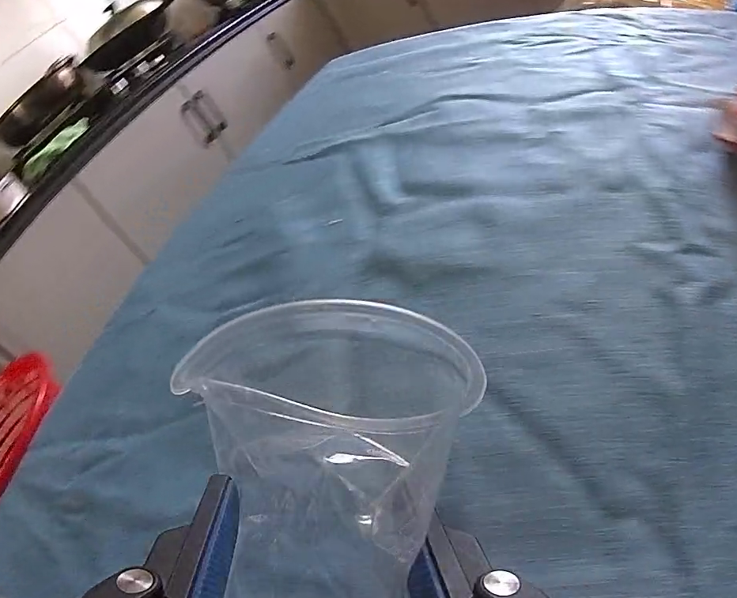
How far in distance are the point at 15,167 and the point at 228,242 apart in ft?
3.66

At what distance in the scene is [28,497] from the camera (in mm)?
239

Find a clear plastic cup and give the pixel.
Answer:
[329, 498]

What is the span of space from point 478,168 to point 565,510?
8.22 inches

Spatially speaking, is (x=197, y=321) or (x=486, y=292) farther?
(x=197, y=321)

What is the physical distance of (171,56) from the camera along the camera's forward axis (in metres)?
1.20

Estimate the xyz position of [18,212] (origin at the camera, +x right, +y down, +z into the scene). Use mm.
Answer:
(-668, -195, 757)

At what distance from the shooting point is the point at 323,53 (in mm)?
1539

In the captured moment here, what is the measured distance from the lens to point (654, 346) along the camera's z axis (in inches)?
6.41

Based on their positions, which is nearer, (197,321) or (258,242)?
(197,321)

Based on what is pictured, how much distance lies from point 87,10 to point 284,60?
0.78m

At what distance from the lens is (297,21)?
1426mm

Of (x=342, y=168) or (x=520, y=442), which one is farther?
(x=342, y=168)

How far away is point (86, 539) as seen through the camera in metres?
0.20

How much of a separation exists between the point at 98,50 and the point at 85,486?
136.4cm

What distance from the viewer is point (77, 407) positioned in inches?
11.10

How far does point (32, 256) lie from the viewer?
30.78 inches

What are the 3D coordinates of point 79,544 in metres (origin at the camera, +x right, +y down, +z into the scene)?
(-0.150, 0.126, 0.197)
